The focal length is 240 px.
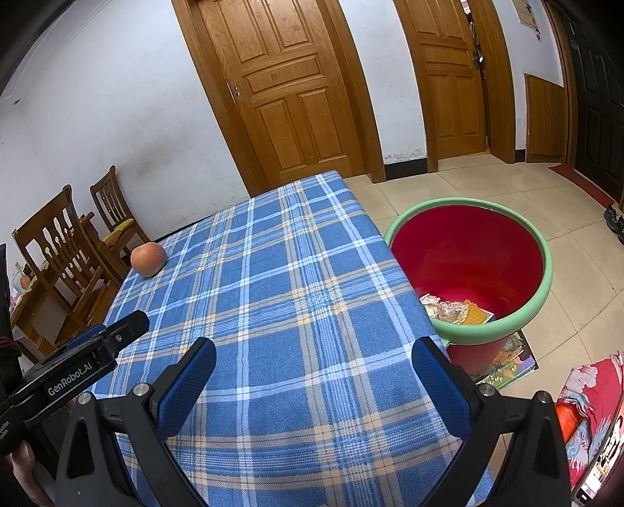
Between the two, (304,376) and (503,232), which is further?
(503,232)

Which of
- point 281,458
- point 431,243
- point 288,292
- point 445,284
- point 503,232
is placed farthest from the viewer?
point 445,284

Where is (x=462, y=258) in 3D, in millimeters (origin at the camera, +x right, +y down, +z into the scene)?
(283, -23, 389)

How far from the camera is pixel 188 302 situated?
0.307 metres

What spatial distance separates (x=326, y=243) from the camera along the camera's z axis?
308mm

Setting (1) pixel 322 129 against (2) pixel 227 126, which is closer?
(2) pixel 227 126

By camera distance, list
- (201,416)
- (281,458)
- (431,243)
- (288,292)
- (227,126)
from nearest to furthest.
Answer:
(281,458) < (201,416) < (288,292) < (431,243) < (227,126)

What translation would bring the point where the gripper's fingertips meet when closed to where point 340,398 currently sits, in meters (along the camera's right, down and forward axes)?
(0.020, 0.062, 0.036)

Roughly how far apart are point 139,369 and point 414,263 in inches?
18.42

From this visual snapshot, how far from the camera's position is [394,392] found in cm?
15.7

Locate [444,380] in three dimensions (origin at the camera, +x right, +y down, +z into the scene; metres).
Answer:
(0.049, 0.041, 0.074)

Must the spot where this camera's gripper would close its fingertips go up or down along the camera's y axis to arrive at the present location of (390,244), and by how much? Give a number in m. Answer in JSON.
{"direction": "up", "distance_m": 0.074}

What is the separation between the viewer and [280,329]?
0.232 m

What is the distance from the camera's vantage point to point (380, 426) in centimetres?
14.1

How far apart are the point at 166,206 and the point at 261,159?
2.761 ft

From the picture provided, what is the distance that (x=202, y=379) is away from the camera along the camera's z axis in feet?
0.298

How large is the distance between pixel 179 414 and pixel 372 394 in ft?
0.457

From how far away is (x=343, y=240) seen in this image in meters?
0.301

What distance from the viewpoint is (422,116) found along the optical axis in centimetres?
125.8

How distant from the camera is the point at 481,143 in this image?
152.3 cm

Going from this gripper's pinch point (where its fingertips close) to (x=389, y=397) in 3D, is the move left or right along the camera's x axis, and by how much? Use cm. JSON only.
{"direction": "right", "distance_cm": 5.7}

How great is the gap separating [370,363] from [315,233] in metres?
0.202

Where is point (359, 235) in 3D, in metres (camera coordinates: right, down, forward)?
(0.060, -0.045, 0.299)

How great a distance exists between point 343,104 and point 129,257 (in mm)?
2179

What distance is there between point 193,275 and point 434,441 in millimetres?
379

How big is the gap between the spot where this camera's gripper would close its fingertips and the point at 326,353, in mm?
78

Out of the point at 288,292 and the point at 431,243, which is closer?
the point at 288,292
